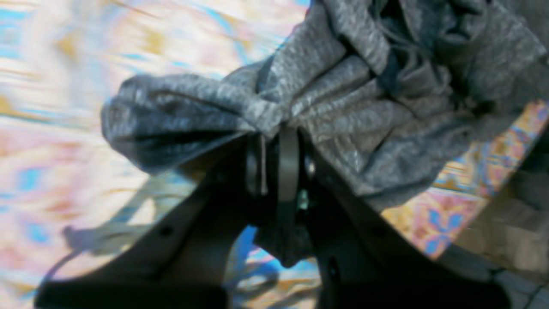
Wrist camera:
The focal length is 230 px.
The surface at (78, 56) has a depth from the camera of 12.1 centimetres.
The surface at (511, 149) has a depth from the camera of 28.1 centimetres.
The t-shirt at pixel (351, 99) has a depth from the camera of 15.9 centimetres.
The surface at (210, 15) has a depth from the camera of 14.0 centimetres.
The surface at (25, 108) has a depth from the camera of 11.6 centimetres.
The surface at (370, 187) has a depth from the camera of 17.6 centimetres.
